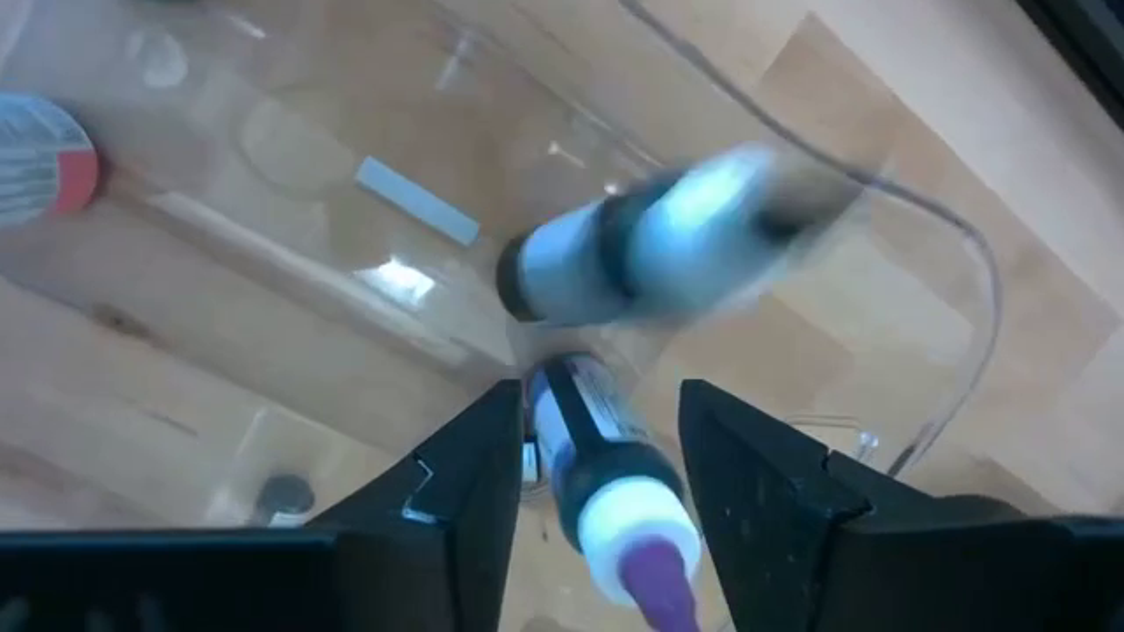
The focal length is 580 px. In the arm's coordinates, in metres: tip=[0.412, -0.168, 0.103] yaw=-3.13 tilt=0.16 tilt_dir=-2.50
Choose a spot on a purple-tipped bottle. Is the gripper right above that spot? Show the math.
Purple-tipped bottle: pixel (605, 509)
Going straight down, the gripper lands at: (561, 309)
Gap right in the picture ≈ 0.003 m
Gap up in the picture ≈ -0.032 m
Picture right, in the arm's axes = (cos(yaw), sin(yaw)) = (cos(-3.13), sin(-3.13)) = (-1.000, -0.012)
Picture up, in the arm's axes = (-sin(yaw), cos(yaw)) = (0.012, -1.000)
Move = gap right · picture right + gap up · picture up = 0.003 · (-1.000, -0.012) + (-0.032) · (0.012, -1.000) = (-0.003, 0.032) m
Goal = tip + move = (0.412, -0.168) + (-0.003, 0.032) = (0.409, -0.136) m
Length of the move = √((-0.003)² + 0.032²) = 0.032 m
Lined up (within 0.02 m)? 0.032 ≥ 0.02, so no
